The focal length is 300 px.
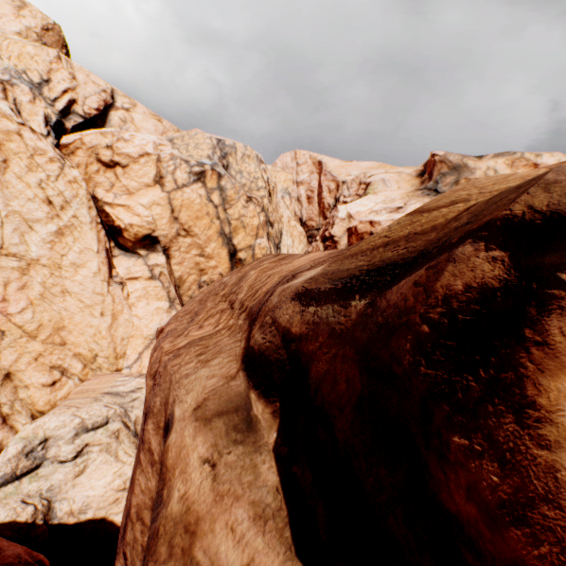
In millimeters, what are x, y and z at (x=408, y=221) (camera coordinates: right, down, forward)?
(1321, -645, 3261)

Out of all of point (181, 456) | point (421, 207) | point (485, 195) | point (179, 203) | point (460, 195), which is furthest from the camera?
point (179, 203)

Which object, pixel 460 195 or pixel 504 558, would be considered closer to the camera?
pixel 504 558

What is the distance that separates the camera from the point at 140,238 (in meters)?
24.2

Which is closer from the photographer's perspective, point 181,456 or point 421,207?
point 421,207

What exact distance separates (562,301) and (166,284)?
25.3m

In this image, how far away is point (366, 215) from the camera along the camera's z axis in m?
33.4

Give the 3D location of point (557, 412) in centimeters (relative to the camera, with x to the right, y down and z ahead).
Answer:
(92, 43, 103)

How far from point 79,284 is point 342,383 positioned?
2206cm

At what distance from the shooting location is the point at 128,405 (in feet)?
51.3

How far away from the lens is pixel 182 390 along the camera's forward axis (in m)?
4.98

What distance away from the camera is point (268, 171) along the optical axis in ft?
123

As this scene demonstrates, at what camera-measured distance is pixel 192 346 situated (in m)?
5.92

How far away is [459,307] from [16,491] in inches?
679

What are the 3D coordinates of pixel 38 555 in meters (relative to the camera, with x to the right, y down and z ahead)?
(-8.40, 9.32, 9.93)

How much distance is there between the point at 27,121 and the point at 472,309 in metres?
28.9

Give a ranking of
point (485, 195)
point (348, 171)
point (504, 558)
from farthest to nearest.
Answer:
point (348, 171), point (485, 195), point (504, 558)

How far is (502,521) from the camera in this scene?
100 cm

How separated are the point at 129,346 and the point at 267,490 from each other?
21.2m

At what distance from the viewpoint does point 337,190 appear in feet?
137

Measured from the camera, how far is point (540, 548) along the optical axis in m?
0.91

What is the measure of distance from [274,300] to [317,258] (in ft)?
6.41
